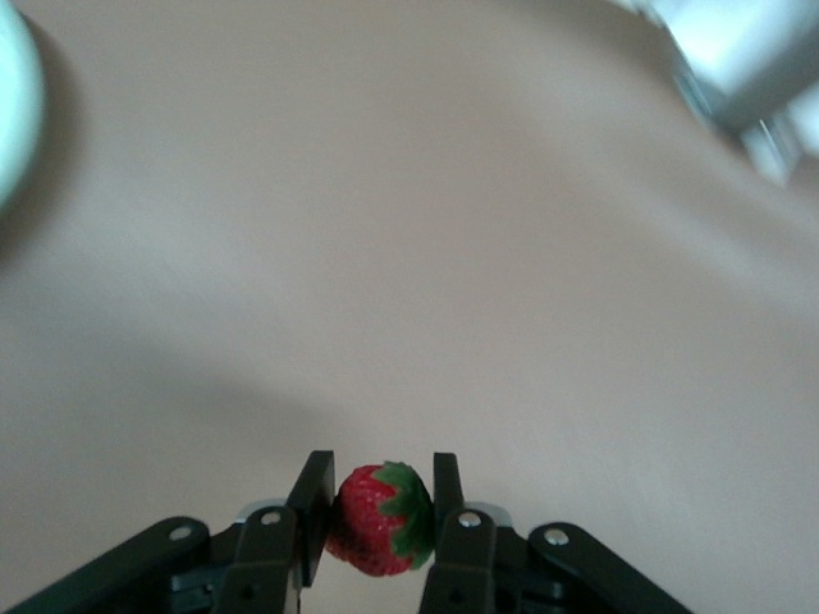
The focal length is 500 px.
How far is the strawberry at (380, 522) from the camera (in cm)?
13.0
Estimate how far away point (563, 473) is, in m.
0.274
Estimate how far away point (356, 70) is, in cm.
30.3
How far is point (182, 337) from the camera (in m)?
0.268
